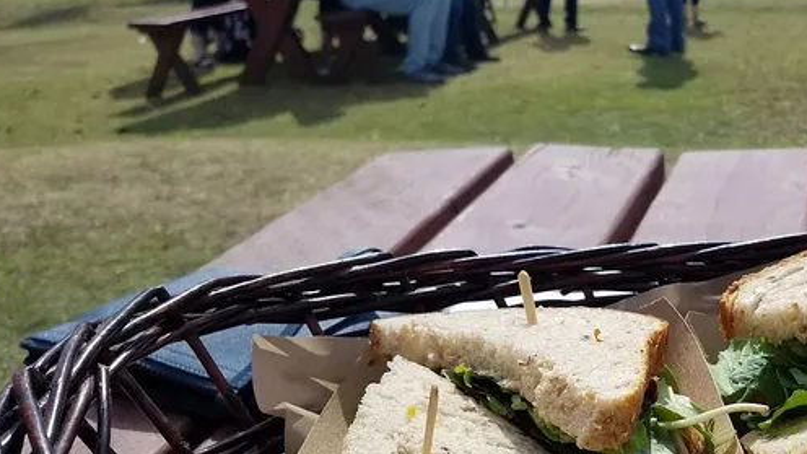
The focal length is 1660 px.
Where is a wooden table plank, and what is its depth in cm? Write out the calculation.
Location: (376, 209)
Opposite edges: (213, 264), (510, 157)
Size in pixels = sqrt((510 - 213)^2 + (264 - 157)^2) = 316 px
Actual size ≈ 20.1 cm
Depth = focal length * actual size / size in pixels = 1660 * 20.1 / 316 = 105.6 cm
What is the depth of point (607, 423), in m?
0.614
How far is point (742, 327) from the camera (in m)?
0.684
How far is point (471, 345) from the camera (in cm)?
67.9
